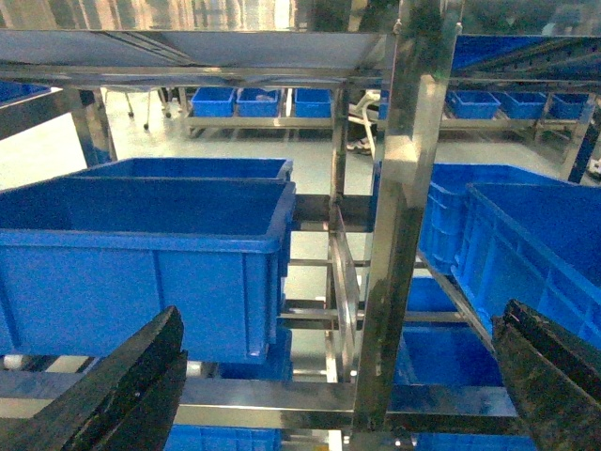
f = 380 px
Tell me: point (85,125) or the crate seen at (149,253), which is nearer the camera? The crate seen at (149,253).
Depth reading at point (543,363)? 8.3 cm.
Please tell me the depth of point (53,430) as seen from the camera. 6.2 cm.
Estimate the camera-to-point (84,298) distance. 44.5 cm.
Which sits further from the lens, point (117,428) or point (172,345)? Point (172,345).
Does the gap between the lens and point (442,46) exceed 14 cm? Yes.
